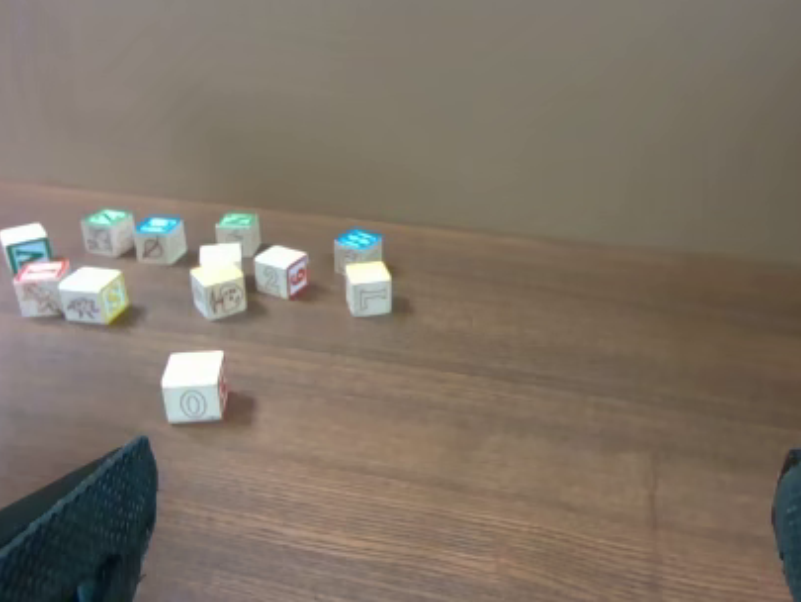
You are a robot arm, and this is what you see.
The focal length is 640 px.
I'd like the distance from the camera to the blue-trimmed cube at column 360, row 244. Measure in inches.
Approx. 20.9 inches
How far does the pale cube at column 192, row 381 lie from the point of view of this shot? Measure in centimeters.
Approx. 35.9 centimeters
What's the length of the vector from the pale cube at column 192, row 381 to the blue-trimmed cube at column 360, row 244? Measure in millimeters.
Approx. 199 millimeters
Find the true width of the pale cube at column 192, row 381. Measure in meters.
Approx. 0.034 meters
